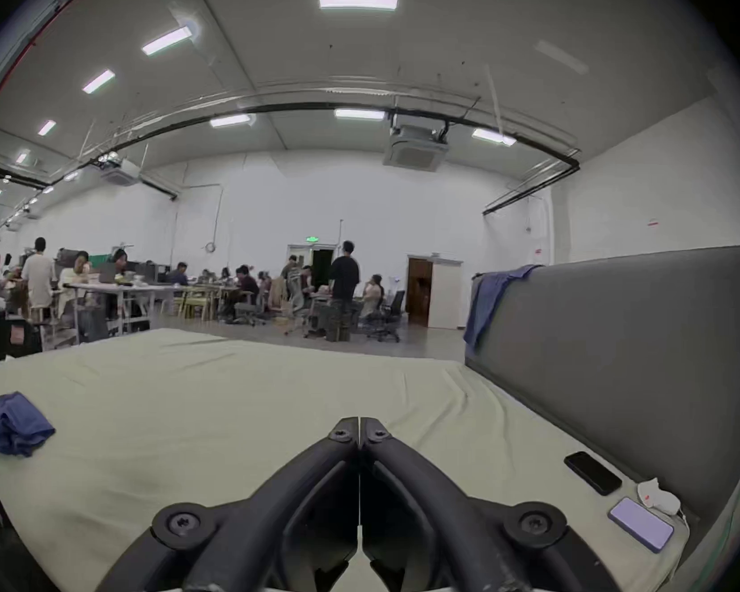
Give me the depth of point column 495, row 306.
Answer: 108.6 centimetres
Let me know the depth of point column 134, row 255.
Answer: 686.6 centimetres
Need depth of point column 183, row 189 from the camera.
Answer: 696.2 centimetres
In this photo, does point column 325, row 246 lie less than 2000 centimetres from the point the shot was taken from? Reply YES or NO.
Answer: YES
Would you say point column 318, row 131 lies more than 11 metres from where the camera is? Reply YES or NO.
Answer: NO
